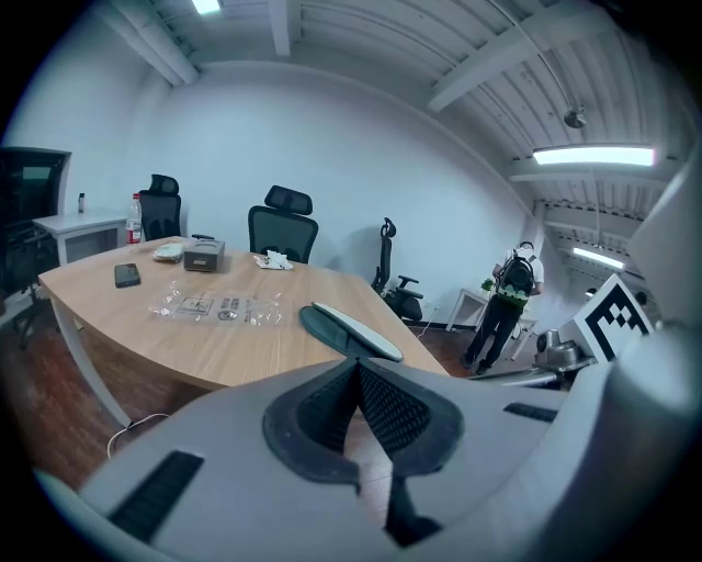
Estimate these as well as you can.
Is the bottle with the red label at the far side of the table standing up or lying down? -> The bottle is standing up.
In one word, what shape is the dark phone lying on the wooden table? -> rectangular
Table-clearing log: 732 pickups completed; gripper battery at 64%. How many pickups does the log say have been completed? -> 732 pickups
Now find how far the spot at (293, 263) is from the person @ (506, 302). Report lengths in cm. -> 195 centimetres
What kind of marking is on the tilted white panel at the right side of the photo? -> a blocky black-and-white pattern
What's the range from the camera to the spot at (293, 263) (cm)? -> 85 centimetres
